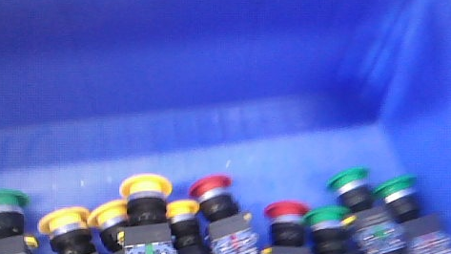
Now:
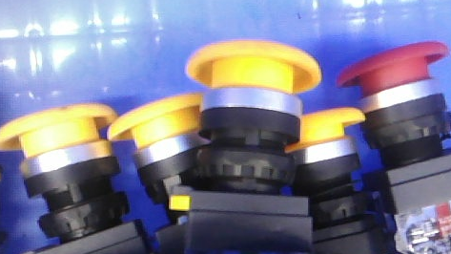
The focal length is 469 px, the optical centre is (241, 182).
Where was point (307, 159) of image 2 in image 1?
[172, 221]
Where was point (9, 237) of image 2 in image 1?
out of view
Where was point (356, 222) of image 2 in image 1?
[194, 245]
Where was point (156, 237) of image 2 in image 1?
out of view
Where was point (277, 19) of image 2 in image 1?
[163, 173]
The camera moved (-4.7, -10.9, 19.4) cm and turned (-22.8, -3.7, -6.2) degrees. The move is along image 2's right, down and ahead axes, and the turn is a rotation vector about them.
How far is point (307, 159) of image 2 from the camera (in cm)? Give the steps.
Match in image 1: (172, 221)
Lens distortion: small
Corrected for the turn = (172, 221) rotated by (22.8, 3.7, 6.2) degrees = (207, 23)
Disparity in y = 23 - 159 = -136 px
Pixels from centre = 23 - 182 = -159 px
Depth = (focal length * move down - pixels from centre * move ahead) / disparity = (469 * (-10.9) - (-159) * 19.4) / (-136) = (-5112.1 - (-3084.6)) / (-136) = -2027.5 / (-136) = 14.9 cm
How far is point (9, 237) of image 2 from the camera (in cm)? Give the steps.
Match in image 1: out of view, so can't triangulate
Depth ≈ 16.3 cm
